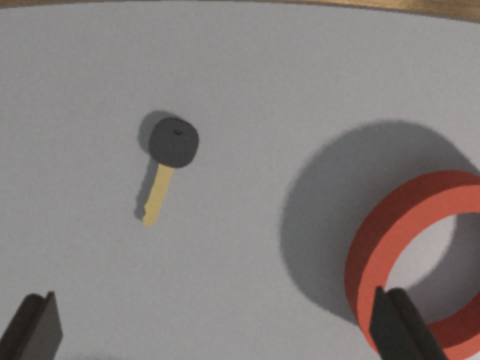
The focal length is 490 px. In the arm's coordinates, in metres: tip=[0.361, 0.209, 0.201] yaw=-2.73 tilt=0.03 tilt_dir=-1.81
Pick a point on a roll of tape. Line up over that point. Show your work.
Roll of tape: at (418, 214)
Where the gripper would land: (208, 179)
Offset right in the image ≈ 0.091 m
Offset up in the image ≈ -0.010 m
Image right, in the arm's axes = (cos(yaw), sin(yaw)) = (cos(-2.73), sin(-2.73)) = (-0.916, -0.400)
Image up, in the arm's axes = (-sin(yaw), cos(yaw)) = (0.400, -0.916)
Move = offset right · image right + offset up · image up = 0.091 · (-0.916, -0.400) + (-0.010) · (0.400, -0.916) = (-0.087, -0.027) m
New position = tip + move = (0.361, 0.209) + (-0.087, -0.027) = (0.274, 0.182) m
Distance to move = √((-0.087)² + (-0.027)²) = 0.091 m
Lined up before moving (within 0.02 m)? 0.091 ≥ 0.02, so no
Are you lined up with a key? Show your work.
Key: at (168, 159)
Where the gripper would land: (208, 179)
Offset right in the image ≈ -0.017 m
Offset up in the image ≈ 0.011 m
Image right, in the arm's axes = (cos(yaw), sin(yaw)) = (cos(-2.73), sin(-2.73)) = (-0.916, -0.400)
Image up, in the arm's axes = (-sin(yaw), cos(yaw)) = (0.400, -0.916)
Move = offset right · image right + offset up · image up = -0.017 · (-0.916, -0.400) + 0.011 · (0.400, -0.916) = (0.020, -0.003) m
New position = tip + move = (0.361, 0.209) + (0.020, -0.003) = (0.381, 0.206) m
Distance to move = √(0.020² + (-0.003)²) = 0.02022 m
Lined up (within 0.02 m)? 0.02022 ≥ 0.02, so no
